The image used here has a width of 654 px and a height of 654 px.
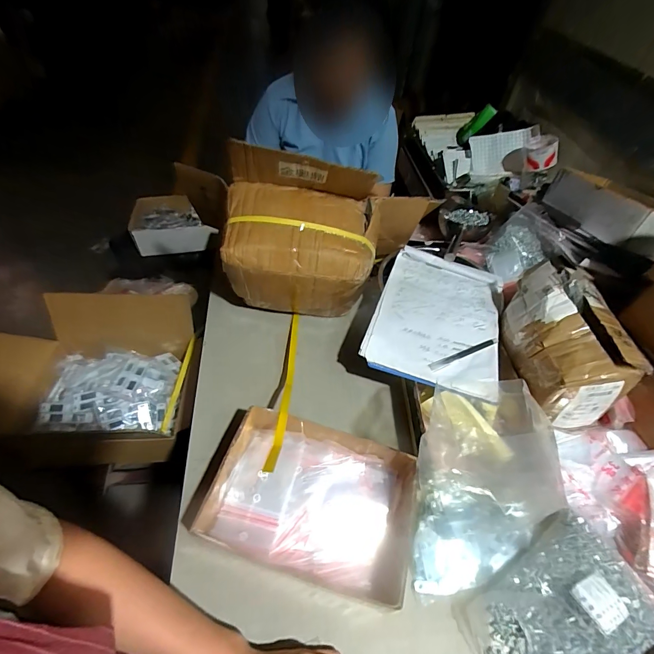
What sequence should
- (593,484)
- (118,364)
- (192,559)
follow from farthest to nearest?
(118,364)
(593,484)
(192,559)

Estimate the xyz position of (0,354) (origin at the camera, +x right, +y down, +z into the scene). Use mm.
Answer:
(-684, 57, 762)

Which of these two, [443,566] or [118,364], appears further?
[118,364]

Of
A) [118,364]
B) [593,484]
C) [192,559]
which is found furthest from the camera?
[118,364]

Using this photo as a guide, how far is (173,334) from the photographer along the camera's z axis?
33.34 inches

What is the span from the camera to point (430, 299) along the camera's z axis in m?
0.68

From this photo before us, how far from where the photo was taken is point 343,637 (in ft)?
1.40

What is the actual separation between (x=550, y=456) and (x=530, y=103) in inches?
46.44

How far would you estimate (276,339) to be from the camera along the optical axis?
0.67m

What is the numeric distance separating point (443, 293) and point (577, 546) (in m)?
0.42

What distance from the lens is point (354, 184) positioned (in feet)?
1.99

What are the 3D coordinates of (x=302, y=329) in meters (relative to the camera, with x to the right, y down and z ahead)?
(-0.048, 0.004, 0.720)

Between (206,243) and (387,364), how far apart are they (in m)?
0.80

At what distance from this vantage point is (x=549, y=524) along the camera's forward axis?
504 millimetres

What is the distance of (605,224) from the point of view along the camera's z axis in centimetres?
73.9

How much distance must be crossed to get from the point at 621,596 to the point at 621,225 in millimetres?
633

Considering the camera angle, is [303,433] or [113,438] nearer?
[303,433]

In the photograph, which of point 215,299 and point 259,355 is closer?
point 259,355

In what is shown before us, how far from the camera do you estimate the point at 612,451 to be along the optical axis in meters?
0.59

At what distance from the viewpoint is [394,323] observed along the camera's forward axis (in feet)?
2.08

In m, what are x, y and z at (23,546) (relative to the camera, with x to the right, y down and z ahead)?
(-0.233, 0.169, 0.280)

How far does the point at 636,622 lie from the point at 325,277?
56.9 centimetres

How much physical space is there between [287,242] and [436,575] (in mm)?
507
